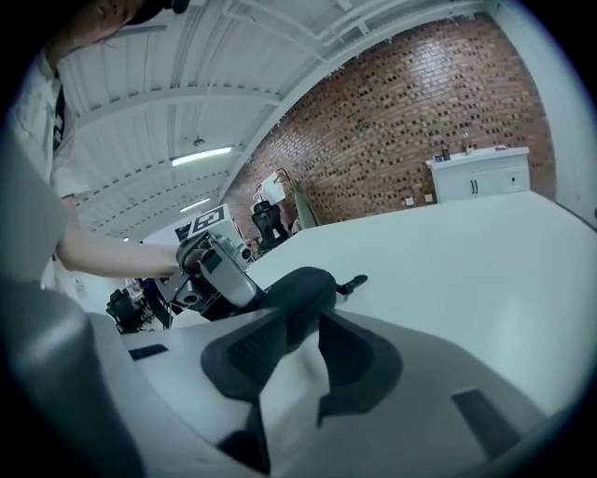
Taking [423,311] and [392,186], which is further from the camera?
[392,186]

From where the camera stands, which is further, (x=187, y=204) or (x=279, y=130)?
(x=187, y=204)

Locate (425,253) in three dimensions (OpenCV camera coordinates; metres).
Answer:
(0.192, 0.021, 0.176)

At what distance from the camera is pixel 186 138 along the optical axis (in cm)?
183.2

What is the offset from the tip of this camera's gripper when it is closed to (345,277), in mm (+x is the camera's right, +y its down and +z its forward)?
(81, 10, 120)

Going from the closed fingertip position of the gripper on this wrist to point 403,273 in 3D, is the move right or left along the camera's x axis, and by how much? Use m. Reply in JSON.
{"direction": "right", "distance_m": 0.151}

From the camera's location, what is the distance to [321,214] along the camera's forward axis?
259.3cm

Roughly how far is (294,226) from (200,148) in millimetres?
2736

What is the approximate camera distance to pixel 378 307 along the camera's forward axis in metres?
0.146

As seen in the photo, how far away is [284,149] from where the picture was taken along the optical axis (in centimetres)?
240.7

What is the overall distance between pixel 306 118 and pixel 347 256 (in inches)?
98.76

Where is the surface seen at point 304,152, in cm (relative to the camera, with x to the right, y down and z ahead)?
(4.9, -149.6, 218.3)

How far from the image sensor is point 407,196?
1.515 m

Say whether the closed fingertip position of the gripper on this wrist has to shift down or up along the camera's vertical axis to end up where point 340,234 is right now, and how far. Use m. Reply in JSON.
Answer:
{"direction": "up", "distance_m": 0.068}

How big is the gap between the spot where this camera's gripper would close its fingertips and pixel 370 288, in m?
0.128

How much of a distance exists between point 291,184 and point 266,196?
65.4 centimetres

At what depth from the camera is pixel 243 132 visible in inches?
102.72

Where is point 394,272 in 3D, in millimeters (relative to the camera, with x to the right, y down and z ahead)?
(136, 47, 183)

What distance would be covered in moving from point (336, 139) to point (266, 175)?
6.185 feet

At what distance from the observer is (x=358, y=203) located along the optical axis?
2028 mm

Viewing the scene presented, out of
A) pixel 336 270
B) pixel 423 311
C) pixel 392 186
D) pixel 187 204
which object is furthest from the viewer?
pixel 187 204

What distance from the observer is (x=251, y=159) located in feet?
10.353

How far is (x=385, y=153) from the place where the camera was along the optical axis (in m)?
1.446

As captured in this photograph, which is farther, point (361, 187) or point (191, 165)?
point (191, 165)

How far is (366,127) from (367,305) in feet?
6.928

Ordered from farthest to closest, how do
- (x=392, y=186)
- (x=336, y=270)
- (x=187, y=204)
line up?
(x=187, y=204) > (x=392, y=186) > (x=336, y=270)

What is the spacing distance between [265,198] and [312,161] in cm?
108.4
